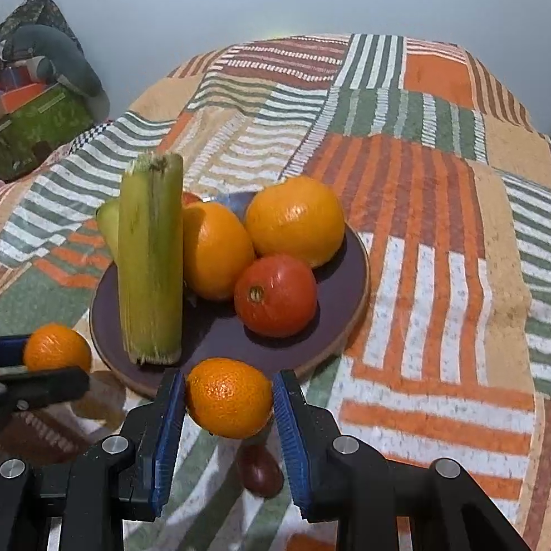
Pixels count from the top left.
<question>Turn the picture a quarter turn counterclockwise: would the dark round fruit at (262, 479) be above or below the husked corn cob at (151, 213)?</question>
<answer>above</answer>
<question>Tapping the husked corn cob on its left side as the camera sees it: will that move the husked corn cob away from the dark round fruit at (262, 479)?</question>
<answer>no</answer>
